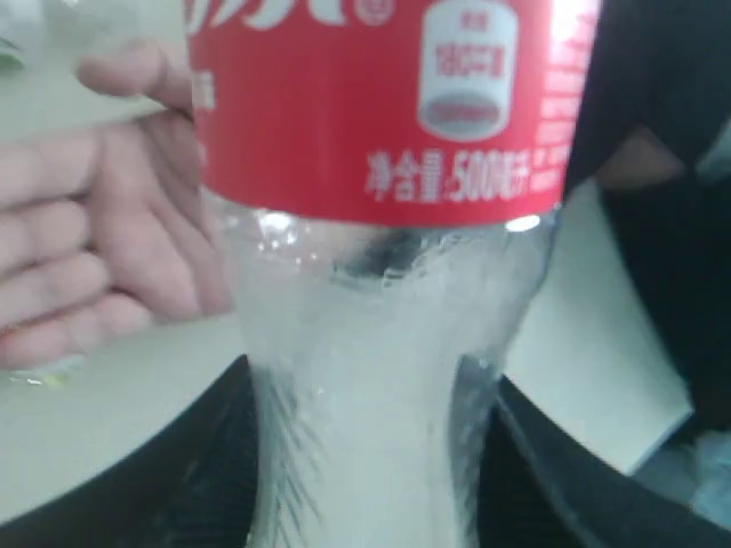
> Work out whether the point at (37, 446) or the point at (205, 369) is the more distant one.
The point at (205, 369)
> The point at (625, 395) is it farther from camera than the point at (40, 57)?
Yes
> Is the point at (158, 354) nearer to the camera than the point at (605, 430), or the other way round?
The point at (158, 354)
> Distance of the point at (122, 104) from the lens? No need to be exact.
Approximately 337mm
